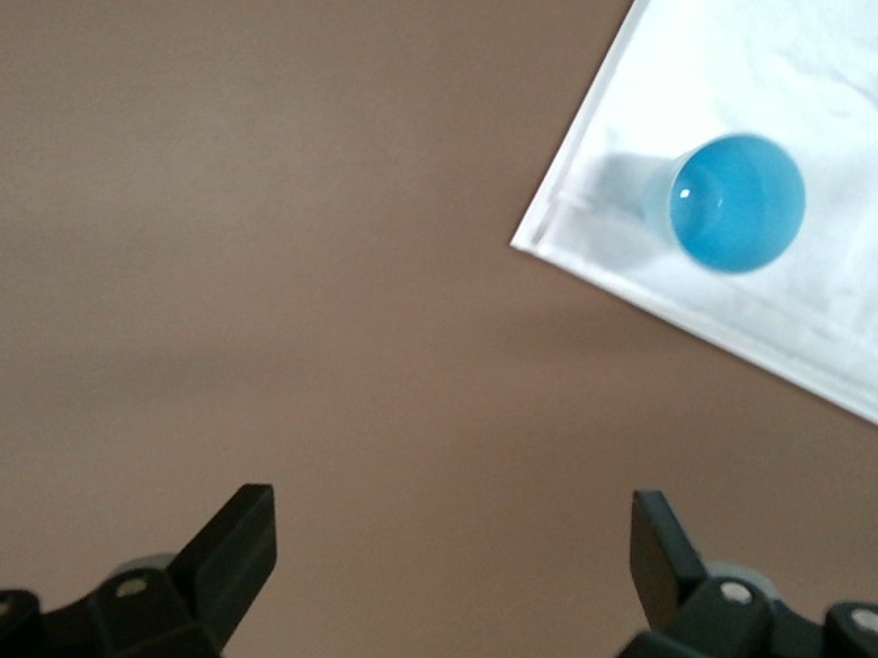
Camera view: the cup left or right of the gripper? right
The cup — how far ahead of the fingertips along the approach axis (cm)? 22.7
